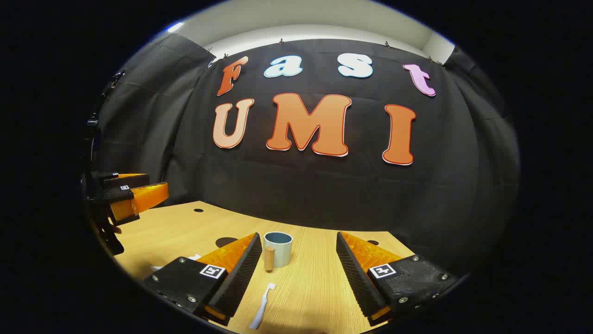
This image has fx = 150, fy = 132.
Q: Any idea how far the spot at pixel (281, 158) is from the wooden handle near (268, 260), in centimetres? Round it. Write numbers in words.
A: Forty-seven centimetres
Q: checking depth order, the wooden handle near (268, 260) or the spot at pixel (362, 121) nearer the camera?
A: The wooden handle near (268, 260)
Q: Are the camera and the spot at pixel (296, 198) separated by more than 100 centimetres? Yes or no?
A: No
